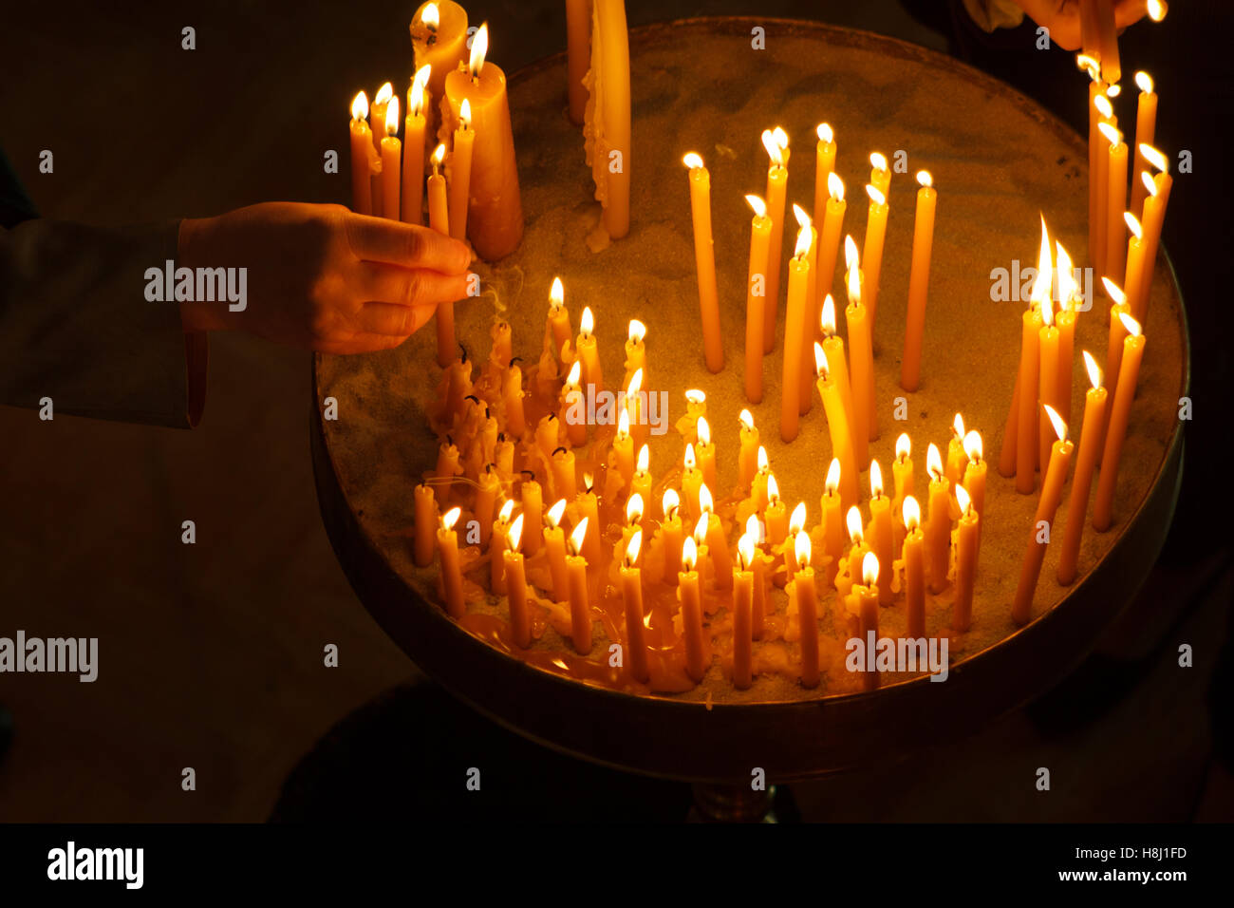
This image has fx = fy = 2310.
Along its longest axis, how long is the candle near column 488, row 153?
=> About 0.14 metres.
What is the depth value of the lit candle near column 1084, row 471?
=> About 1.26 metres.
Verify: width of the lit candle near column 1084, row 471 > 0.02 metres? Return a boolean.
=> False
